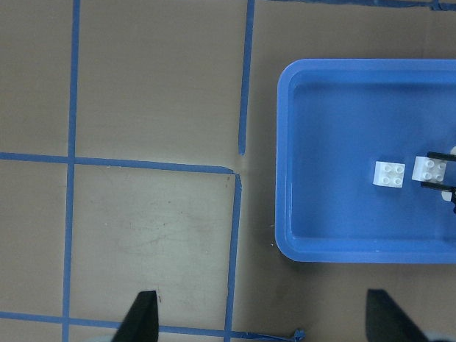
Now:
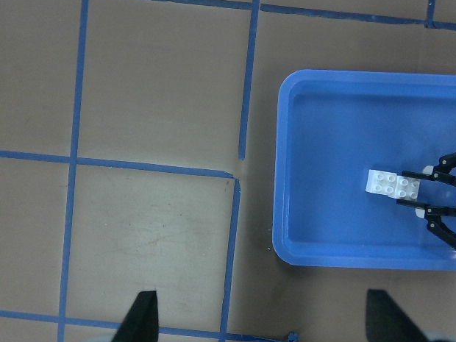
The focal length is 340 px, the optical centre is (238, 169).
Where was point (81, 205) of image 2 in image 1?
[80, 205]
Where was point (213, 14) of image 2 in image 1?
[208, 4]
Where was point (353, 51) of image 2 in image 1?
[355, 38]
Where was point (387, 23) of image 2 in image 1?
[391, 6]
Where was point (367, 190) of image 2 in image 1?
[374, 182]
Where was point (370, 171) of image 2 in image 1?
[377, 163]
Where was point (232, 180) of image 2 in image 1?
[233, 176]
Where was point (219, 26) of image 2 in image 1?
[215, 17]
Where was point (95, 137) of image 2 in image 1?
[92, 136]
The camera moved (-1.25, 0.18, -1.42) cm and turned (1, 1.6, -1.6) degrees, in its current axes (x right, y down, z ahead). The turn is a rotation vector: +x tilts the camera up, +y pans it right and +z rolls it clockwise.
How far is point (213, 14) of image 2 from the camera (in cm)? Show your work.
In image 1: (208, 4)
Lens distortion: small
Without the rotation = (208, 4) rotated by (-1, -1.6, 1.6) degrees = (203, 10)
Parallax in x = 203 - 213 = -10 px
Pixels from centre = 203 - 238 = -35 px
Depth = (focal length × move right - pixels from centre × move ahead) / parallax = (340 × (-1.25) - (-35) × (-1.42)) / (-10) = (-425 - 49.7) / (-10) = -474.7 / (-10) = 47.5 cm
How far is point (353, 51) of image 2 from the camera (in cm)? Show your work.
In image 1: (355, 38)
Lens distortion: small
Without the rotation = (355, 38) rotated by (-1, -1.6, 1.6) degrees = (347, 49)
Parallax in x = 347 - 353 = -6 px, too small to triangulate
Estimated depth ≈ 48.3 cm
